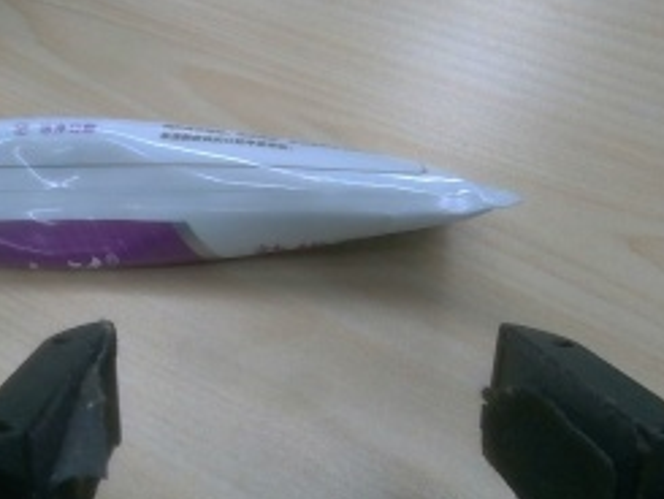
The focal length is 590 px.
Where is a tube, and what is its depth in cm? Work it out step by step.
Location: (6, 191)
Opposite edges: (100, 120), (100, 267)
Size in pixels = 267 − 120 = 147 px
Real size ≈ 3.6 cm
Distance = focal length × real size / size in pixels = 590 × 3.6 / 147 = 14.4 cm
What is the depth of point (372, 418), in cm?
13.8
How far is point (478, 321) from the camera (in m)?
0.150
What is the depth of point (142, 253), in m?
0.150
